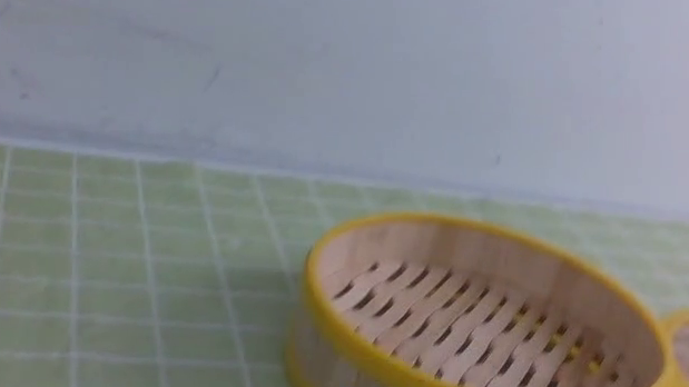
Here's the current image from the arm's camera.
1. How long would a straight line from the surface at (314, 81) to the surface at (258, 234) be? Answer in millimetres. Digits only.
137
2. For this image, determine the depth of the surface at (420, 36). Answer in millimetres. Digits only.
805
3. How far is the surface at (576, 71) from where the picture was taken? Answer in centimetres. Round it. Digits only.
85
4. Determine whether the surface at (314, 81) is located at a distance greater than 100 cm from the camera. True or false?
false
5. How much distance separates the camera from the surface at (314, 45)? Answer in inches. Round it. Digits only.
31
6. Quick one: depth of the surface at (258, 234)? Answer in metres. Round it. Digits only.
0.75
